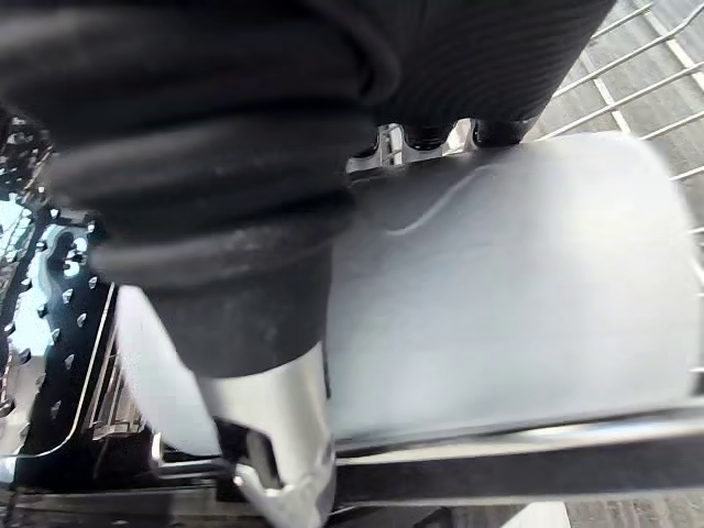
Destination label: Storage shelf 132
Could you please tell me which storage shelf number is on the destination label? The destination label says storage shelf 132.
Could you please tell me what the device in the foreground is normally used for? Grasping and holding things
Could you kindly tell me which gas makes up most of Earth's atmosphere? Nitrogen makes up most of Earth's atmosphere.
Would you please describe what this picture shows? A close-up, slightly blurred view shows a black gripper with a metallic tip in front of a smooth whitish object, with metal wire grid and a shiny black bumpy surface nearby.
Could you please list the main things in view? Black gripper, smooth whitish object, metal wire grid, shiny black bumpy surface
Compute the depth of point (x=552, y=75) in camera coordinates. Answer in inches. That's 2.8 inches.
